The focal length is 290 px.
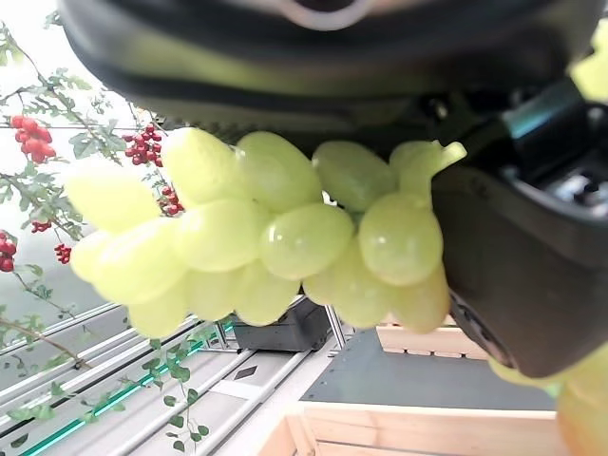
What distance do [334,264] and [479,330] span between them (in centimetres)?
4.3

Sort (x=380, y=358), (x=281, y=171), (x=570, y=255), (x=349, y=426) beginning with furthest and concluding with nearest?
(x=380, y=358) > (x=349, y=426) > (x=281, y=171) > (x=570, y=255)

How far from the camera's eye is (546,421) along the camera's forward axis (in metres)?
0.297

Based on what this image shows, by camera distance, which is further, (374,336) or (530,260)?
(374,336)

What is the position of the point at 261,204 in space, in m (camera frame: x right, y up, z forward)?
(-0.014, 0.008, 0.075)

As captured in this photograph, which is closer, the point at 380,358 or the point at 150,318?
the point at 150,318

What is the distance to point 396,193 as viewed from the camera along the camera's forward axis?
78 millimetres

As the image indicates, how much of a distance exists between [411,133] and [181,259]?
0.217 ft

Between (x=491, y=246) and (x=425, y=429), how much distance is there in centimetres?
40.8

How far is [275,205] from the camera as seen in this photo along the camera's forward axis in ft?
0.243

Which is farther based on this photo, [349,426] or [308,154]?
[349,426]

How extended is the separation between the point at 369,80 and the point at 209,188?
0.152 ft

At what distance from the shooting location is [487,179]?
0.055m

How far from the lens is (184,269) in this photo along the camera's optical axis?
0.248 ft

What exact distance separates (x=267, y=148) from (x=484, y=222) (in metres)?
0.052

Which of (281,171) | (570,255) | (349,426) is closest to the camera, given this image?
(570,255)

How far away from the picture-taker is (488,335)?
2.92 inches

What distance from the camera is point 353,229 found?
76 mm

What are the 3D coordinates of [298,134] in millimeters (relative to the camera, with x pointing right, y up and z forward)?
(-4, 26, 72)

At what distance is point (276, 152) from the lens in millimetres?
71

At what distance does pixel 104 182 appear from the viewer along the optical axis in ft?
0.276

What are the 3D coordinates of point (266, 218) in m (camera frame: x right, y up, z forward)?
(-0.013, 0.005, 0.074)

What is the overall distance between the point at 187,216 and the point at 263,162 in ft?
0.076
